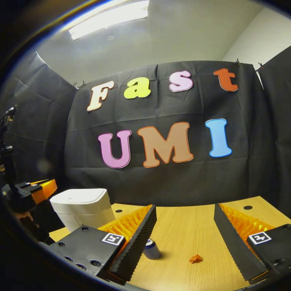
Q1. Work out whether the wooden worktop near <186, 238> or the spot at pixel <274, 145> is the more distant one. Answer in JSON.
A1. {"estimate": "spot at pixel <274, 145>"}

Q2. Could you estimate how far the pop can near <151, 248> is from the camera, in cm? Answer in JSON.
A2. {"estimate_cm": 29.1}

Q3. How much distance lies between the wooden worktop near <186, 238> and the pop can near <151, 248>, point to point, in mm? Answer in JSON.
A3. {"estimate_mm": 200}

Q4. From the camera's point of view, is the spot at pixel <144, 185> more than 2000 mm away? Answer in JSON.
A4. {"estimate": false}

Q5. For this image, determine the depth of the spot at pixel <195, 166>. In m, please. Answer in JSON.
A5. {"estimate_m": 0.845}

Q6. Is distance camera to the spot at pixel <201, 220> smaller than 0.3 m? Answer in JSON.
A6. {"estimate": false}

